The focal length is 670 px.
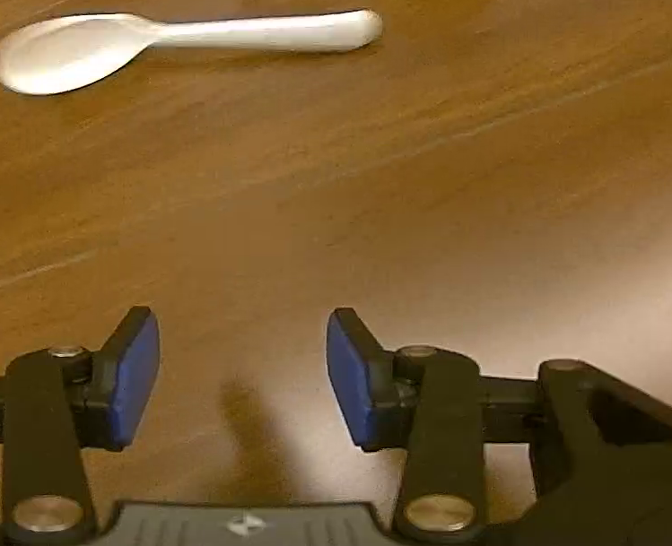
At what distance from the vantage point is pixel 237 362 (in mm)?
203

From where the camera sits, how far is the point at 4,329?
0.217 metres

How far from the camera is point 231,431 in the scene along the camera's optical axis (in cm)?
19.5

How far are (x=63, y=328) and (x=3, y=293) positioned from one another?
3.1 cm

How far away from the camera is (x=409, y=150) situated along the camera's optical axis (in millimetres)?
221

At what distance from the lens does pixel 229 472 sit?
0.190m

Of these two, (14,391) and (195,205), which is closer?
(14,391)

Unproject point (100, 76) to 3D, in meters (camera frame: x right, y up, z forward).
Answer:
(-0.096, 0.080, 0.254)

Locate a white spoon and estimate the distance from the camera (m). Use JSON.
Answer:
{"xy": [171, 38], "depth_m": 0.251}

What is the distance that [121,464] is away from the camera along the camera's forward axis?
19.5 centimetres

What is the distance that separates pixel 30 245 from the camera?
0.229 meters

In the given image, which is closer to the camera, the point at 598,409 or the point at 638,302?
the point at 598,409

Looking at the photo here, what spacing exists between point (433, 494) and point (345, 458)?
12.0 cm

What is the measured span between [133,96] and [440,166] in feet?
0.403

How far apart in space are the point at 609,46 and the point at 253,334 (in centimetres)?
16.4

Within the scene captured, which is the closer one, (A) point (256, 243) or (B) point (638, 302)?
(B) point (638, 302)

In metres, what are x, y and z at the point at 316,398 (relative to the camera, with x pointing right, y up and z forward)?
(-0.005, -0.037, 0.195)

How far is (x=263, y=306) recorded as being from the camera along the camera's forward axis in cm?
20.9
